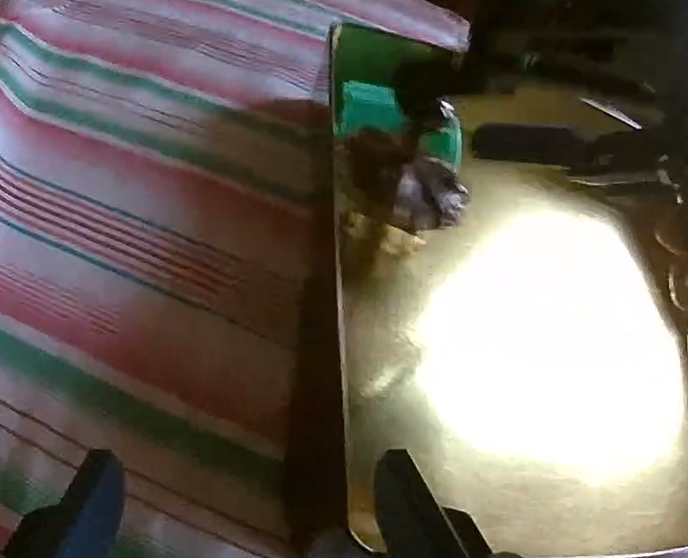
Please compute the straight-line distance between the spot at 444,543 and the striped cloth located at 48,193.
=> 0.221 meters
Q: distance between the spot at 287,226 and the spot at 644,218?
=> 0.288 meters
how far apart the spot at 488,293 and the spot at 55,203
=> 0.210 meters
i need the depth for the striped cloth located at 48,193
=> 0.219 meters
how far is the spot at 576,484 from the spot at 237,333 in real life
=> 0.163 meters
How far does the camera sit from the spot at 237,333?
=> 0.206 meters
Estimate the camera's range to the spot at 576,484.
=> 0.216 meters
